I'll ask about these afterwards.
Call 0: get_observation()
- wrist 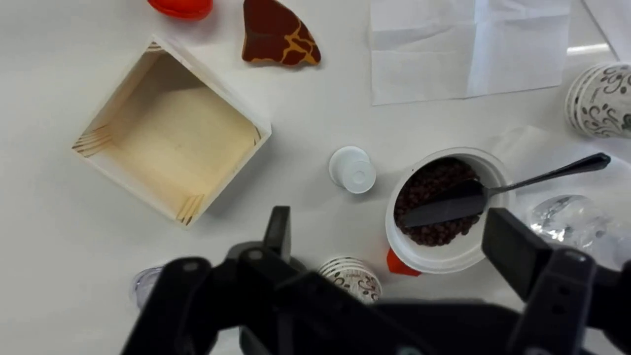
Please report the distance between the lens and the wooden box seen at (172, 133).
39.3 centimeters
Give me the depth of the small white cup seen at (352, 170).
38.8 centimeters
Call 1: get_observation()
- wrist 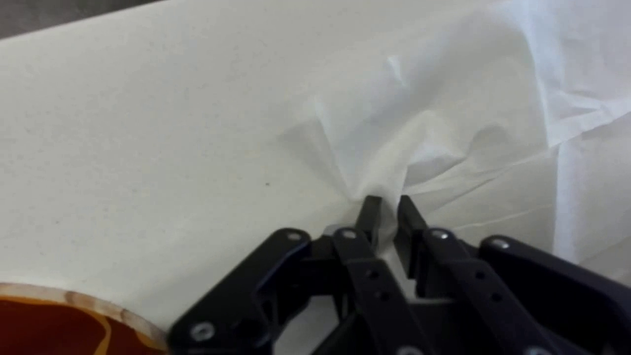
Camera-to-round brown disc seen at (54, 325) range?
12.4 centimeters
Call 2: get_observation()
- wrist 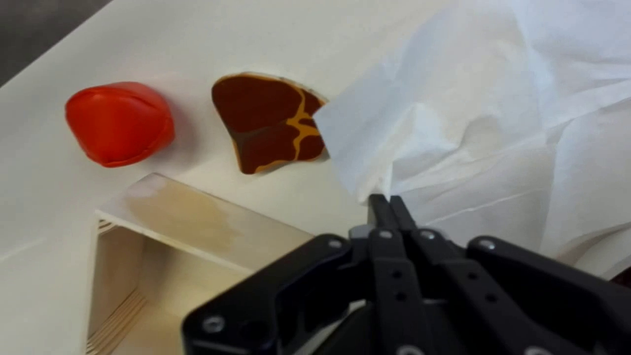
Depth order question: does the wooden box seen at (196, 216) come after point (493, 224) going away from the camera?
yes
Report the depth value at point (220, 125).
24.5 centimeters
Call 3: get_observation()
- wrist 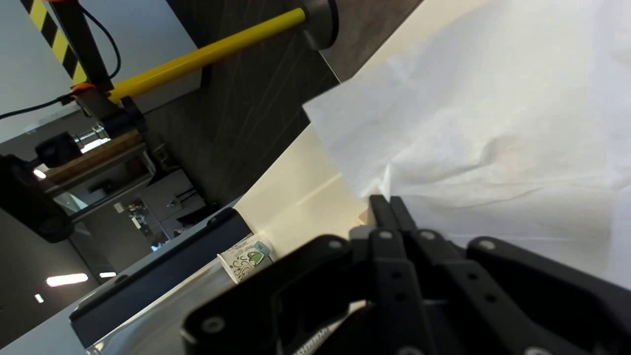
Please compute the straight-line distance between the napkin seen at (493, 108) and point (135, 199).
686.2 centimeters
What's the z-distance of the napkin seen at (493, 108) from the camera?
17.6 centimeters
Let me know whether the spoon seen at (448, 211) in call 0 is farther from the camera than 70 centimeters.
no
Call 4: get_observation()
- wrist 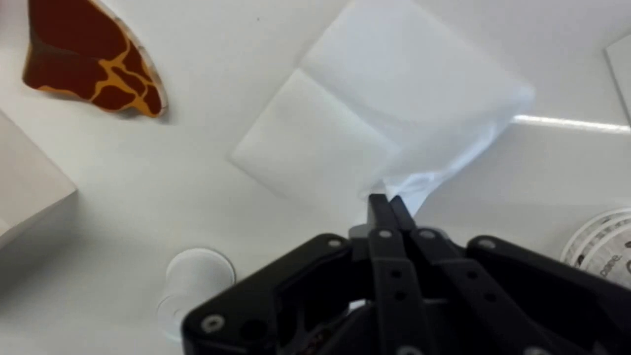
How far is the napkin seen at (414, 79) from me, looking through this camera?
22.9 centimeters
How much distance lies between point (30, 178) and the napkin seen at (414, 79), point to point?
24.7 centimeters
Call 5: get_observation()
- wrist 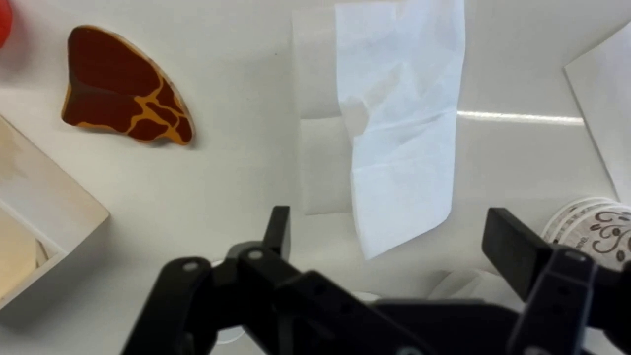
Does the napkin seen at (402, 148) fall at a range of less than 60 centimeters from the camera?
yes
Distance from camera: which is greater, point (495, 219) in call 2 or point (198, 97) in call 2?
point (198, 97) in call 2
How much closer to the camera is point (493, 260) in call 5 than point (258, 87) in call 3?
253.9 centimeters
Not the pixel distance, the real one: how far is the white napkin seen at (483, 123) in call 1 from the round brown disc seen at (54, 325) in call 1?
20.5 centimeters
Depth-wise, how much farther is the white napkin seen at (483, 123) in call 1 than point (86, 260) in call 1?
5.4 centimeters
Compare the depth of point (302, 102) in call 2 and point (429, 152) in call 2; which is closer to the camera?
point (429, 152) in call 2
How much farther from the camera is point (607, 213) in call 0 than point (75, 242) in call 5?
28.1 centimeters
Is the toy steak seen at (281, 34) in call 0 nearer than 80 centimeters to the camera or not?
yes
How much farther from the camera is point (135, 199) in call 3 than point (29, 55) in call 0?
587.3 centimeters
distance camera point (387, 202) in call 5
29.6 centimeters
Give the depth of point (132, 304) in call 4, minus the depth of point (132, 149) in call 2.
6.7 centimeters
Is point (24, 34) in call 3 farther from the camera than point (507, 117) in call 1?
yes
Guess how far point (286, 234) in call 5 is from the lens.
14.0 centimeters
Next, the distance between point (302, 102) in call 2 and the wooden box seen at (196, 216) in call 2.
10.3 centimeters
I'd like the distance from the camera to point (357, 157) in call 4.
24.6 centimeters
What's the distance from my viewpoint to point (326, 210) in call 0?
45.0 centimeters
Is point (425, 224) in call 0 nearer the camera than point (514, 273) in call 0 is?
no
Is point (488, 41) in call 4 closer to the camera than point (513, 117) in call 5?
yes
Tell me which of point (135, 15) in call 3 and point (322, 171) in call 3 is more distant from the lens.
point (135, 15) in call 3
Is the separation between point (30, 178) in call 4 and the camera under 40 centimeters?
yes
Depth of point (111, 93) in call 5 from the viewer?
23.5 centimeters
